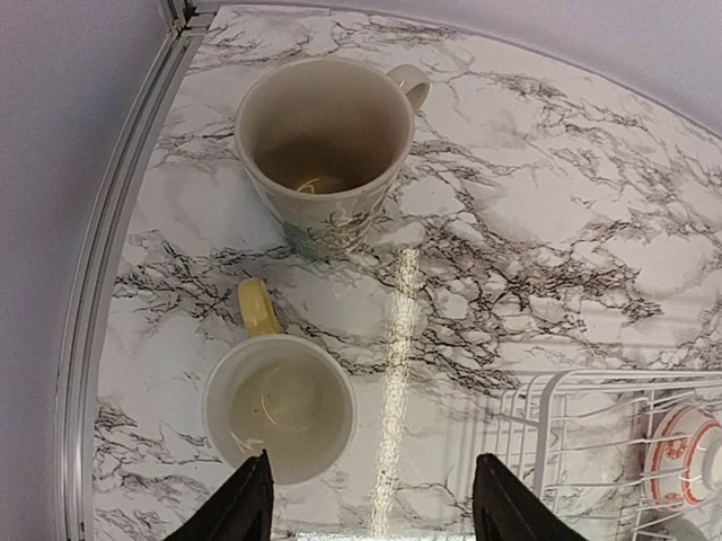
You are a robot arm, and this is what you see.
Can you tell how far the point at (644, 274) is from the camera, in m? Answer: I'd say 0.339 m.
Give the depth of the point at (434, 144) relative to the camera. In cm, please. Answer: I'd say 34.2 cm.
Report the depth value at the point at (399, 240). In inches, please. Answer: I'd estimate 12.4 in.
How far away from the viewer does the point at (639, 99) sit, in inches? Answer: 16.1 in from the camera.
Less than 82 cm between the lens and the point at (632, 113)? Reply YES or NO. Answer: YES
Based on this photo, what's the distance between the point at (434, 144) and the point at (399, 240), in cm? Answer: I get 10.5 cm.
